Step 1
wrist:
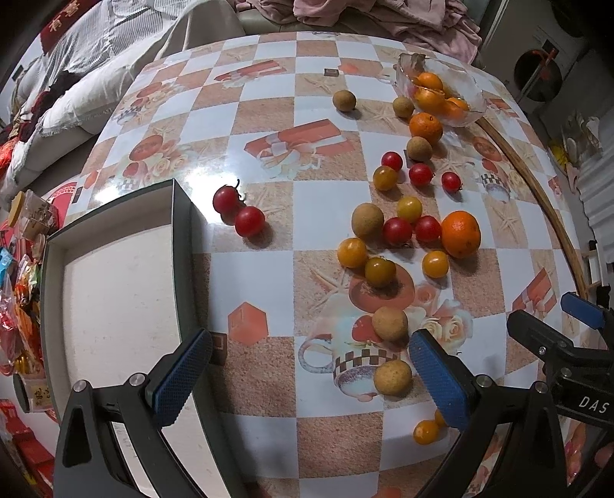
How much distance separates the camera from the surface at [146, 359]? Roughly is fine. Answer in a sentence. Its depth is about 6 inches.
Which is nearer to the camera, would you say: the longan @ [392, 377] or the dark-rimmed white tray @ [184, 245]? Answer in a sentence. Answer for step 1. The longan is closer to the camera.
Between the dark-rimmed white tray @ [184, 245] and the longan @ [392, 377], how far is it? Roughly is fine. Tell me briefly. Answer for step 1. Roughly 7 inches.
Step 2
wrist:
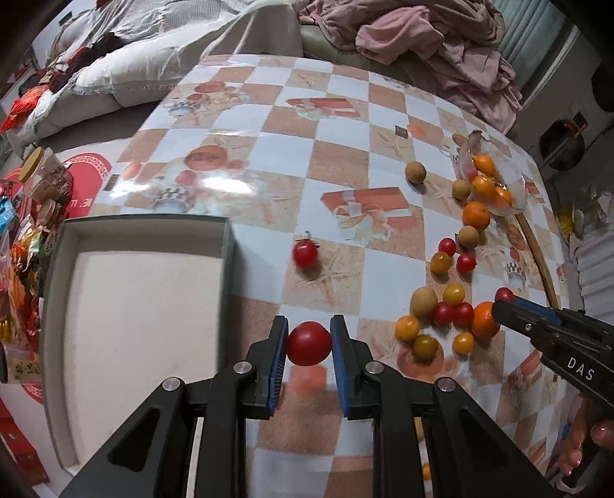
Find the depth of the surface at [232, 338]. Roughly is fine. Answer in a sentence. The camera is 7 inches from the surface at [232, 338].
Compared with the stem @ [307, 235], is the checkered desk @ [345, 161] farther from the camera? yes
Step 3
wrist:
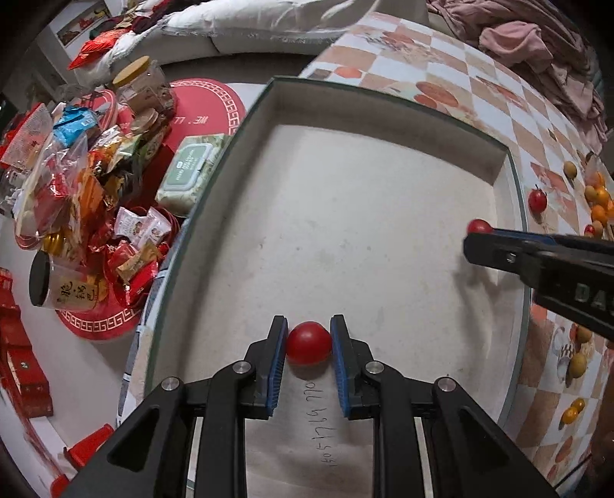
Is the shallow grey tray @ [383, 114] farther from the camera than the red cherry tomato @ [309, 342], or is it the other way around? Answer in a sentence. That would be the shallow grey tray.
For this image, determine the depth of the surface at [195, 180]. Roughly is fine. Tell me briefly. Around 13 inches.
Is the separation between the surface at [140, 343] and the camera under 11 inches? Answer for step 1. yes
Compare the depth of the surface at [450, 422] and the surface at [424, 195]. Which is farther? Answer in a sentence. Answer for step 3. The surface at [424, 195] is the more distant one.
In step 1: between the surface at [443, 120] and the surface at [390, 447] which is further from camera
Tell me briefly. Probably the surface at [443, 120].
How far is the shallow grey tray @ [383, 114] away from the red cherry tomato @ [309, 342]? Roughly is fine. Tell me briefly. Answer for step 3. Roughly 7 inches in a straight line.
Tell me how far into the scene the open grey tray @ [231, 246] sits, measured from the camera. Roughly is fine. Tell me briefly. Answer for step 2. Estimated at 7 inches.
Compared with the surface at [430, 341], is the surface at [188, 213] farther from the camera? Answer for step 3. yes
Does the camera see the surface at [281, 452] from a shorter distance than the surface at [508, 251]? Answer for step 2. yes
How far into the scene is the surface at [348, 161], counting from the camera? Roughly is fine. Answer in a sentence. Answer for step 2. The surface at [348, 161] sits about 10 inches away.
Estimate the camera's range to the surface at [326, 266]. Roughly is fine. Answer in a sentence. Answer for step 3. I'd say 6 inches.
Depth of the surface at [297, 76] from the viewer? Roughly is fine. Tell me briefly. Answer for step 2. Close to 12 inches.
